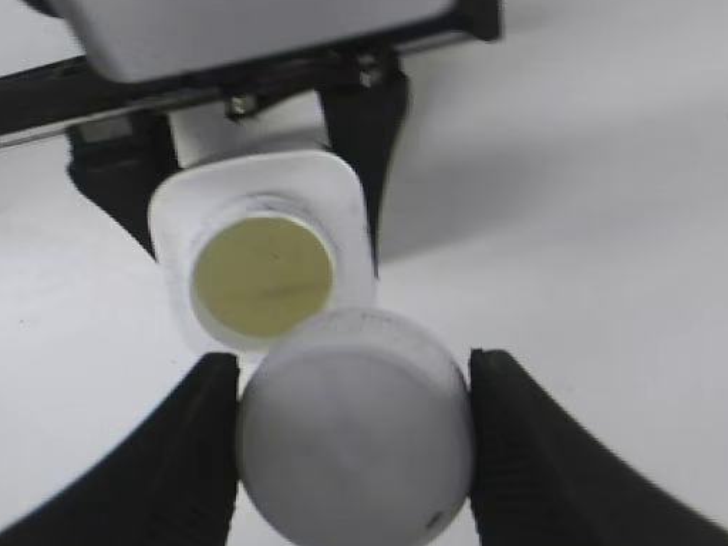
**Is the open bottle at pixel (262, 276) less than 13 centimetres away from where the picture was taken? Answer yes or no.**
no

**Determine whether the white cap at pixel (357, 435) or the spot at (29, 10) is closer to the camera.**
The closer one is the white cap at pixel (357, 435).

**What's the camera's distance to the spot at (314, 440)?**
The depth is 10.8 centimetres.

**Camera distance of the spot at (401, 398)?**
10.6 centimetres, roughly.

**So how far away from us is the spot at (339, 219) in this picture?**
Around 18.7 centimetres.

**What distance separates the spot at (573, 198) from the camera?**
Around 28.4 centimetres.

